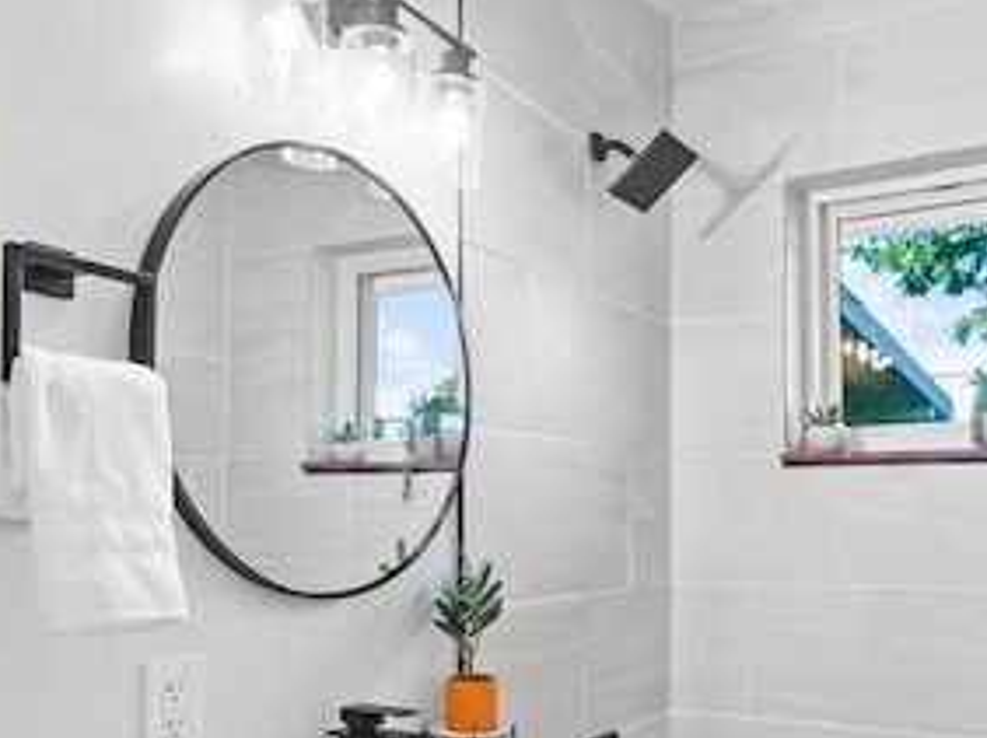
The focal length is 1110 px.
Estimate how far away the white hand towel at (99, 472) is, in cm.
107.1
